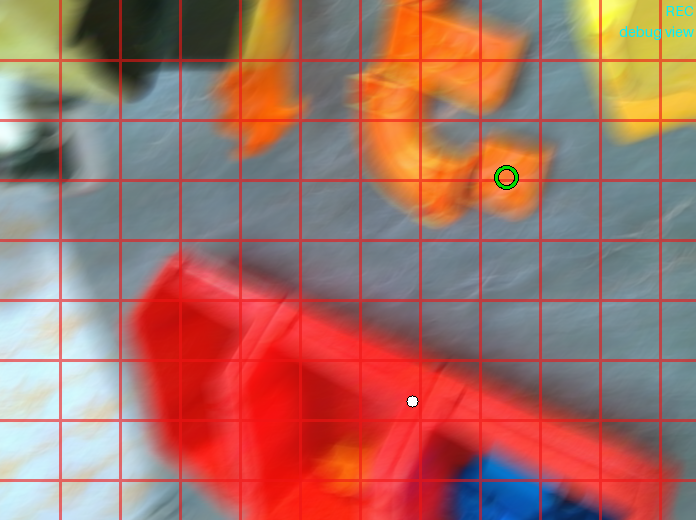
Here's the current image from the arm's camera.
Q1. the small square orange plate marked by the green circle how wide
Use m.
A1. 0.033

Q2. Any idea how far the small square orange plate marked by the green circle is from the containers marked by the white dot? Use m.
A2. 0.128

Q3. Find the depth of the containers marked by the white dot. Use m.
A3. 0.256

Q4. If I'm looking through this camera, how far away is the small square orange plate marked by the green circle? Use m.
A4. 0.222

